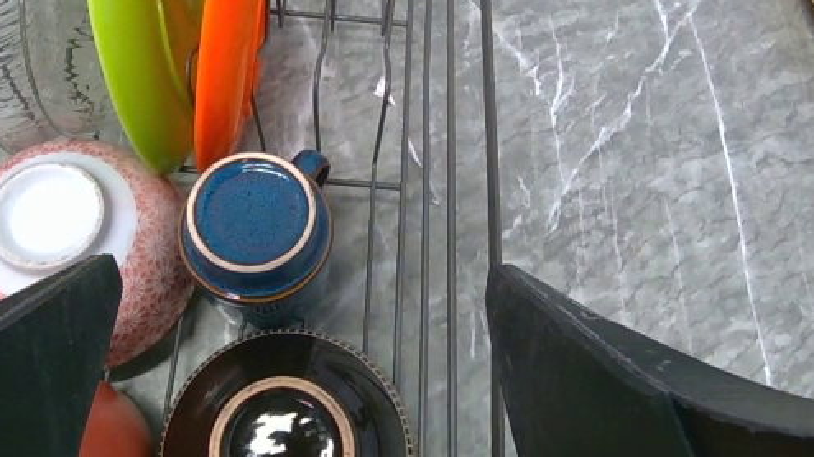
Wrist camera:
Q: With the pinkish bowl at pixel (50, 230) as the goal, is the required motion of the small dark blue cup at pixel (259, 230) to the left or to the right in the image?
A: Left.
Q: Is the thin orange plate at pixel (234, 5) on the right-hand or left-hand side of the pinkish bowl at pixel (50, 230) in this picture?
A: Right.
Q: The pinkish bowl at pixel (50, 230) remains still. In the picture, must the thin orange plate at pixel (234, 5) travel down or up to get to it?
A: Down.
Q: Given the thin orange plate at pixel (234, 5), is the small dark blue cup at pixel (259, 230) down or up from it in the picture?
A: Down.
